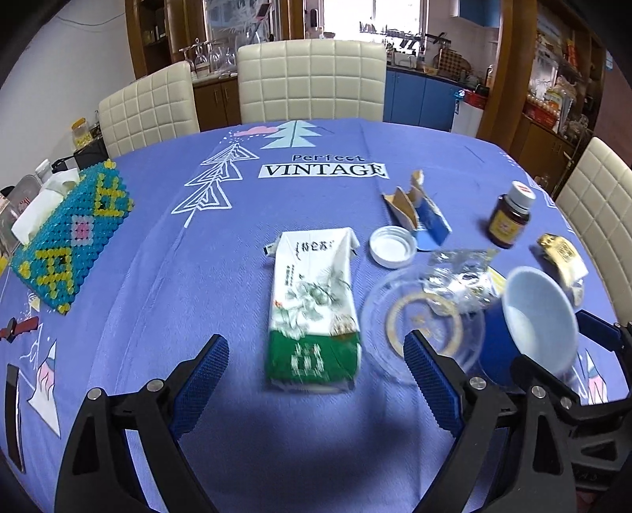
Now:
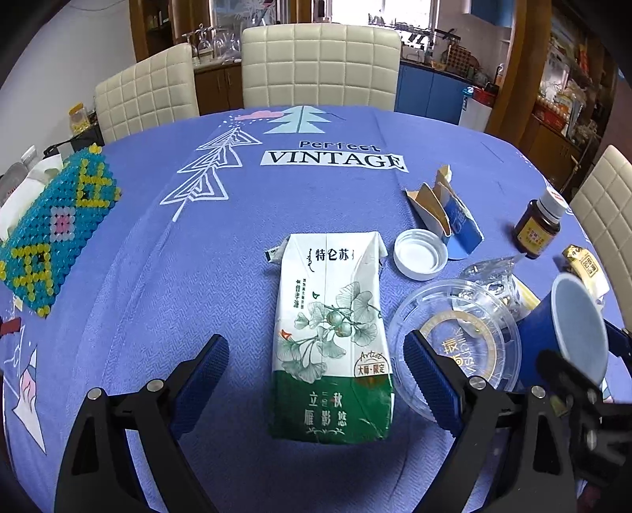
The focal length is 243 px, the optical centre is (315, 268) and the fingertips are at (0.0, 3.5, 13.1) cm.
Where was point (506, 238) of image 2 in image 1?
[478, 230]
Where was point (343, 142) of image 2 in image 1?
[330, 154]
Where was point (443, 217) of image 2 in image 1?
[412, 215]
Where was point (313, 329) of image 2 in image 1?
[299, 300]
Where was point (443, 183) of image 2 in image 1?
[416, 186]
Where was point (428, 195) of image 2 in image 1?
[401, 197]
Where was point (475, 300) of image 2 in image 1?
[446, 285]
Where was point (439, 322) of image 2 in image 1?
[409, 301]
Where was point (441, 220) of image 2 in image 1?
[411, 217]
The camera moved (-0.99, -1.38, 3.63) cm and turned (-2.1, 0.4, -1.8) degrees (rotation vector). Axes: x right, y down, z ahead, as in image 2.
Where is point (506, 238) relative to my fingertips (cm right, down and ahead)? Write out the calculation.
Same point in image 1: (478, 230)
Lens distortion: too large to triangulate
Depth ≈ 19.1 cm
Right of the camera ≈ 19.4 cm
Down from the camera ≈ -3.1 cm
From the fingertips = (right, down, depth) − fingertips = (19.4, -3.1, 19.1) − (0.0, 3.5, 13.1) = (19.4, -6.6, 6.0) cm
Between the fingers? no
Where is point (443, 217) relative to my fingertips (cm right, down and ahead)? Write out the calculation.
Same point in image 1: (412, 215)
Lens distortion: too large to triangulate
Depth ≈ 16.6 cm
Right of the camera ≈ 9.8 cm
Down from the camera ≈ -3.9 cm
From the fingertips = (right, down, depth) − fingertips = (9.8, -3.9, 16.6) − (0.0, 3.5, 13.1) = (9.8, -7.4, 3.5) cm
Between the fingers? no
